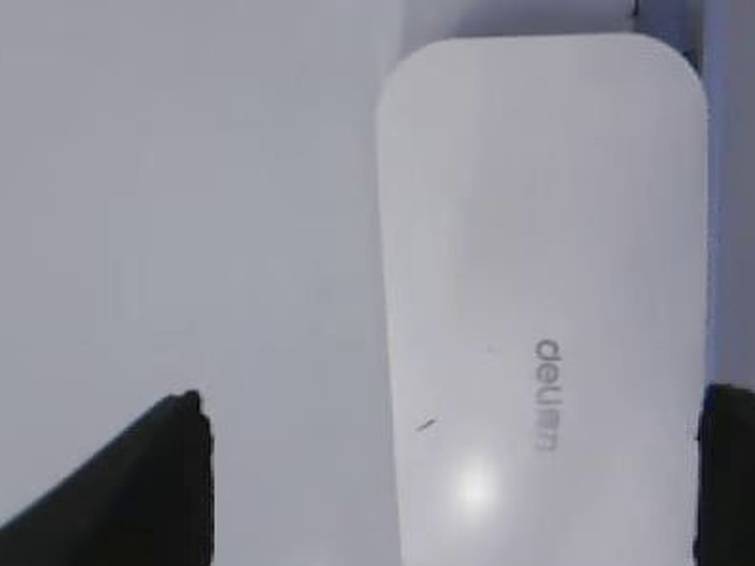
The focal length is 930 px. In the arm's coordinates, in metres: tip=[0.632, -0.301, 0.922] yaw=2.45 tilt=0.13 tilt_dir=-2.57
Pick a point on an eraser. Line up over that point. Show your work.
Eraser: at (537, 348)
Going straight down, the gripper lands at: (434, 292)
Offset right in the image ≈ 0.020 m
Offset up in the image ≈ -0.011 m
Image right, in the arm's axes = (cos(yaw), sin(yaw)) = (cos(2.45), sin(2.45)) = (-0.770, 0.638)
Image up, in the arm's axes = (-sin(yaw), cos(yaw)) = (-0.638, -0.770)
Move = offset right · image right + offset up · image up = 0.020 · (-0.770, 0.638) + (-0.011) · (-0.638, -0.770) = (-0.008, 0.021) m
Target = tip + move = (0.632, -0.301) + (-0.008, 0.021) = (0.624, -0.280) m
Length of the move = √((-0.008)² + 0.021²) = 0.022 m
Lined up before moving (within 0.02 m)? 0.022 ≥ 0.02, so no
